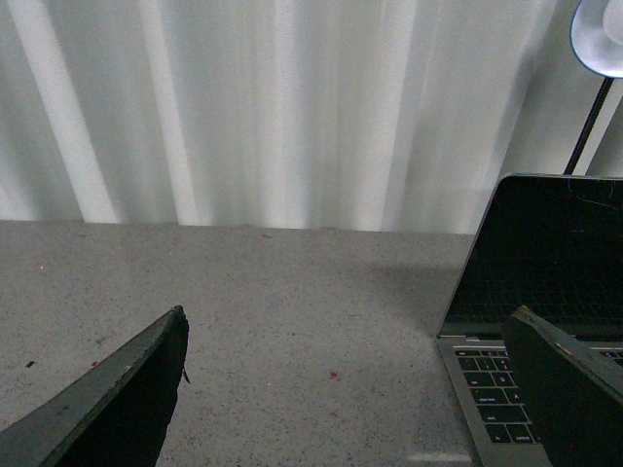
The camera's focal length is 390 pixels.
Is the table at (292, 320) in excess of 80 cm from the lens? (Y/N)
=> N.
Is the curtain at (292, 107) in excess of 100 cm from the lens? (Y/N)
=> N.
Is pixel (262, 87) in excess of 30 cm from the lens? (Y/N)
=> Y.
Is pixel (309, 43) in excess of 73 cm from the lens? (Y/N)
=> N.
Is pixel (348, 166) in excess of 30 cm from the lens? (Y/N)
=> Y.
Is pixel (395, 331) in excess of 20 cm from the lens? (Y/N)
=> Y.
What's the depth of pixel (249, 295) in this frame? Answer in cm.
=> 48.7
